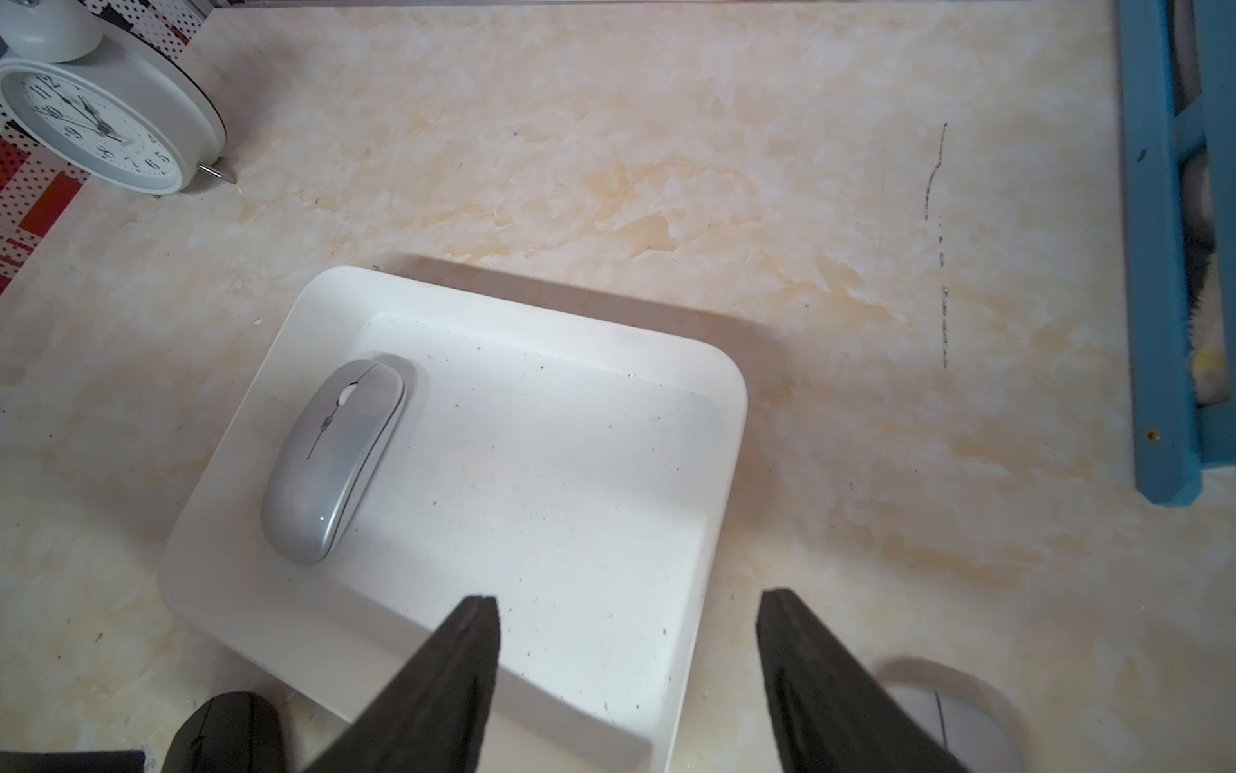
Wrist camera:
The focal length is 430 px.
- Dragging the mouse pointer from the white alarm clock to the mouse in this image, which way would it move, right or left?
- Right.
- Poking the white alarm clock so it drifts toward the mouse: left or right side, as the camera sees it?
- Left.
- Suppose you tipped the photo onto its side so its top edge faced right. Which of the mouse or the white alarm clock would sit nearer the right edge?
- The white alarm clock.
